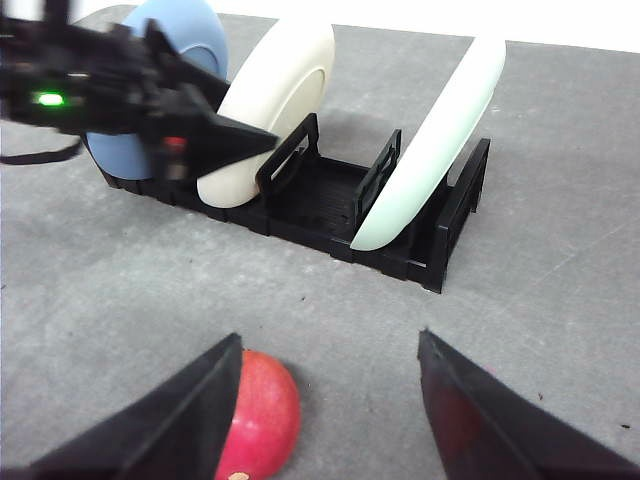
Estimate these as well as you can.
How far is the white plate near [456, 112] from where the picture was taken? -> 26.6 cm.
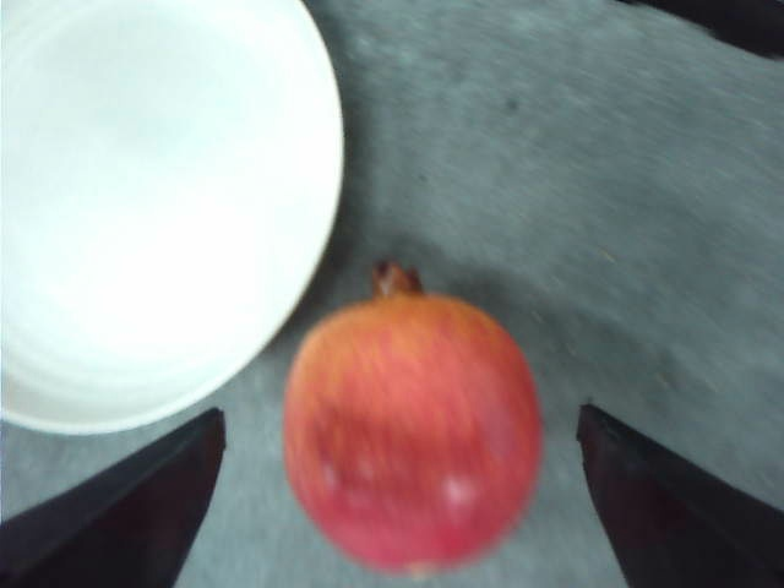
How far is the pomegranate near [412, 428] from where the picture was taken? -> 13.2 cm.
